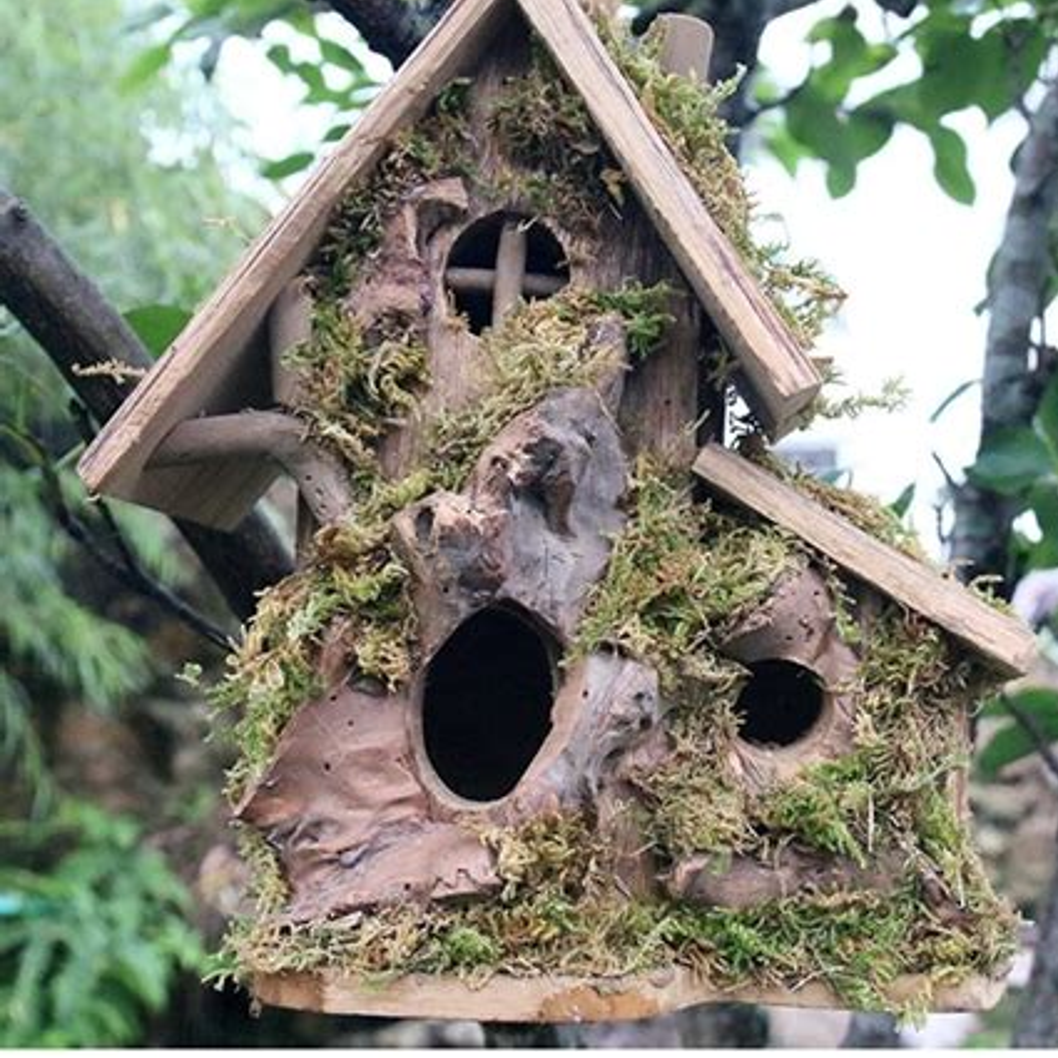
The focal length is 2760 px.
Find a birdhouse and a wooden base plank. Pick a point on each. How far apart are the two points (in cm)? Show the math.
Birdhouse: pixel (561, 566), depth ≈ 66.5 cm
Wooden base plank: pixel (571, 992), depth ≈ 62.8 cm
Gap in the image plane ≈ 9.6 cm
Depth gap = 66.5 - 62.8 = 3.7 cm
Straight-line distance = sqrt(gap in the image plane^2 + depth gap^2) = sqrt(9.6^2 + 3.7^2) = 10.3 cm
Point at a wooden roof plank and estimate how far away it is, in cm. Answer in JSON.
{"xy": [282, 257], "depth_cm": 68.6}
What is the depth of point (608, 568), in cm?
67.2
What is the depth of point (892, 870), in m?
0.68
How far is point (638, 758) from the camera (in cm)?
66.4
